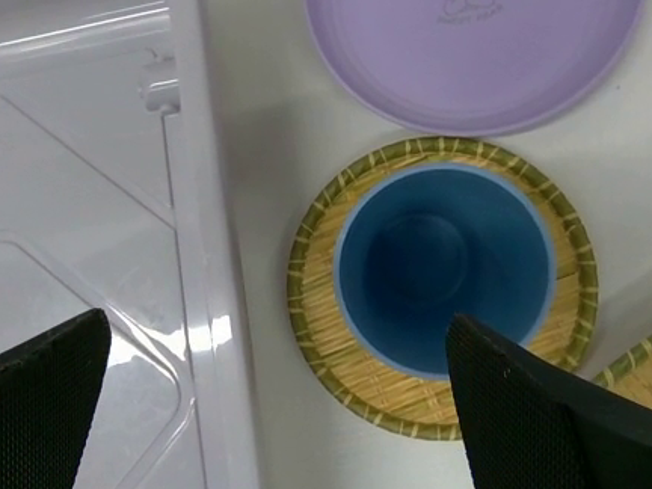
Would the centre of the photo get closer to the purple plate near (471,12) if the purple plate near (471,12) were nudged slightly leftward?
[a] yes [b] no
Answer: a
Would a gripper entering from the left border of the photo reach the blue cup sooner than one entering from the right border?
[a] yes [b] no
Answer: b
